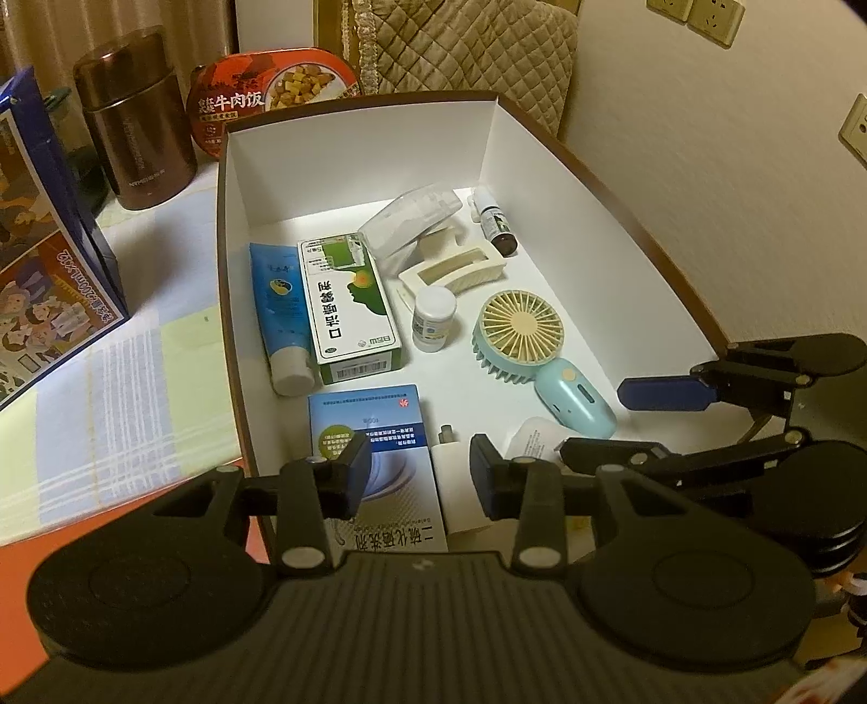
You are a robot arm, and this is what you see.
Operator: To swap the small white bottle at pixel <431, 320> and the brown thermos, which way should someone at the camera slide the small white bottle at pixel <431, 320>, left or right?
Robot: left
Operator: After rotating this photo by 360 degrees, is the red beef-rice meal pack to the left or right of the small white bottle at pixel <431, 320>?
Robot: left
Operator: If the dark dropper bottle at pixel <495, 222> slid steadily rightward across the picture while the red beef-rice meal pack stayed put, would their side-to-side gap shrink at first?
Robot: no
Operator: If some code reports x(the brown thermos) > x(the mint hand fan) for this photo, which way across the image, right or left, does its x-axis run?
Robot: left
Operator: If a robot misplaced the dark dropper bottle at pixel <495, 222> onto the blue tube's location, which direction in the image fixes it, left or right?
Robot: right
